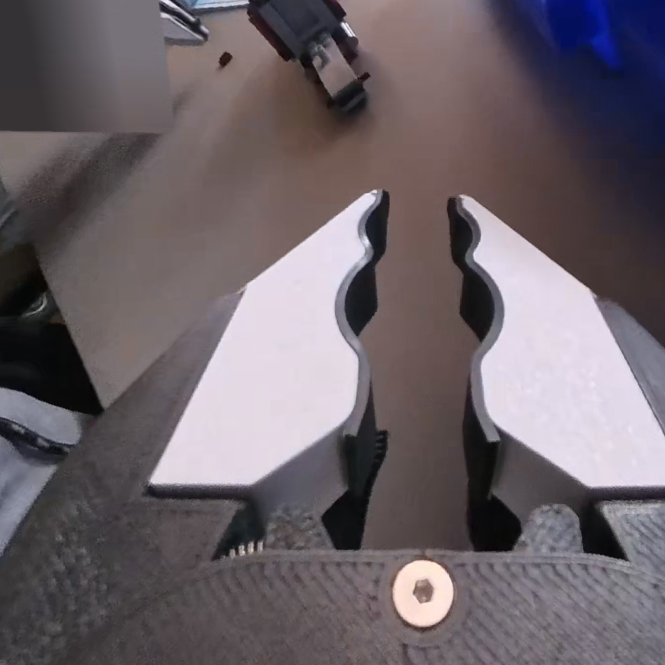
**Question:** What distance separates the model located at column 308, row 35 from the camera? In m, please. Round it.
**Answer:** That's 0.27 m.

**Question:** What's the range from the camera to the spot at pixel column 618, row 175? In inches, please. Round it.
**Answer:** 6 in, roughly.

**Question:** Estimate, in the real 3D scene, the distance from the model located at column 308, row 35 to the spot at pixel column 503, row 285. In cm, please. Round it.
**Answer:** That's roughly 25 cm.

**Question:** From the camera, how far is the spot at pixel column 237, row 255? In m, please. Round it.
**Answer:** Estimated at 0.27 m.

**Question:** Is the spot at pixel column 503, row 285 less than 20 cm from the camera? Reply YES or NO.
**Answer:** YES.

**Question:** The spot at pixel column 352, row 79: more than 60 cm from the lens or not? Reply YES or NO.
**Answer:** NO.

